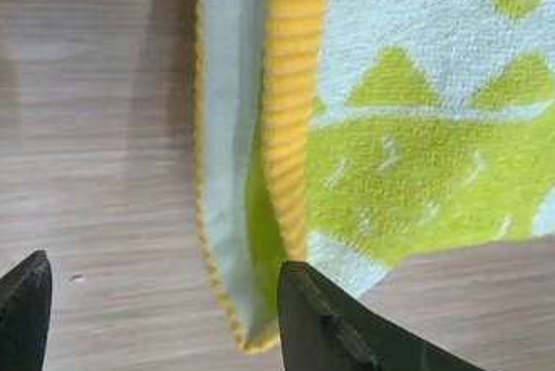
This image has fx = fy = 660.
**Question:** For alignment with the towel at (490, 69), would you move the gripper left or right?
**Answer:** Right.

**Question:** Going 100 millimetres along the direction the fingers point: short of the towel at (490, 69) still? Reply YES or NO.
**Answer:** NO.

